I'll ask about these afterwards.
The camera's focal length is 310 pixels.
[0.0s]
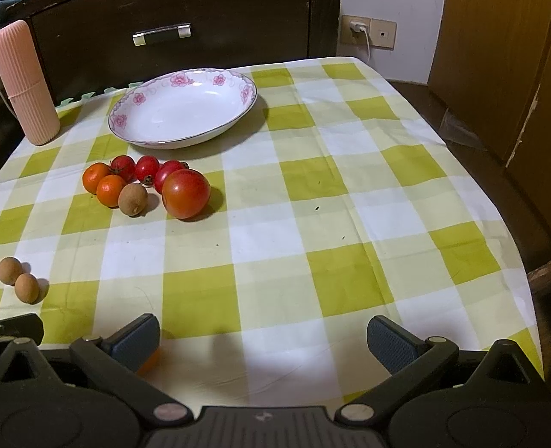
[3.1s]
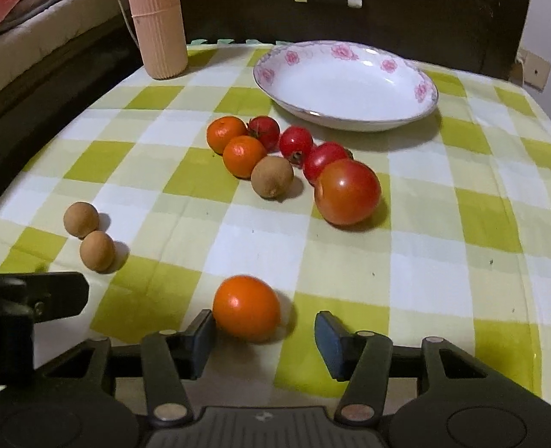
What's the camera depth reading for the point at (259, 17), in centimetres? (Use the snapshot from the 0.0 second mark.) Roughly 41.3 centimeters.
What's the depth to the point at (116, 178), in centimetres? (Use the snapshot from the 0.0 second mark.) Depth: 27.4 centimeters.
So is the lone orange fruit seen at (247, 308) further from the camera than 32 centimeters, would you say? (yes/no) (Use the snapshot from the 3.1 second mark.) No.
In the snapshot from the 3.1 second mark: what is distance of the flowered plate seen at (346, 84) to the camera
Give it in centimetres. Around 31.6 centimeters.
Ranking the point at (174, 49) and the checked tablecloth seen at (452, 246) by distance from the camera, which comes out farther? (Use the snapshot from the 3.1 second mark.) It's the point at (174, 49).
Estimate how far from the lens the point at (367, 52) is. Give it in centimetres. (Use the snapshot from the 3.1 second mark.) Depth: 33.0 centimeters.
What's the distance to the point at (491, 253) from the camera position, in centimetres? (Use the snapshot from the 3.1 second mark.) That's 18.8 centimeters.
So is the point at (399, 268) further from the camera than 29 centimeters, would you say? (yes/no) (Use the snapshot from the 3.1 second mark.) No.
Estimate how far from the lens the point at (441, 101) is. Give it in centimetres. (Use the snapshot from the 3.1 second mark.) I'd estimate 31.2 centimeters.
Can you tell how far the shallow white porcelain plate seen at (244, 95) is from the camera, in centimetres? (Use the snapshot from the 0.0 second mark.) 37.3 centimeters from the camera.
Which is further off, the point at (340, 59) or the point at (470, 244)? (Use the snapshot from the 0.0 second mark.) The farther one is the point at (340, 59).
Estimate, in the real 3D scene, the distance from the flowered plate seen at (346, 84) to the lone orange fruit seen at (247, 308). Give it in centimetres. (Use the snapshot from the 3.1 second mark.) My estimate is 27.9 centimeters.
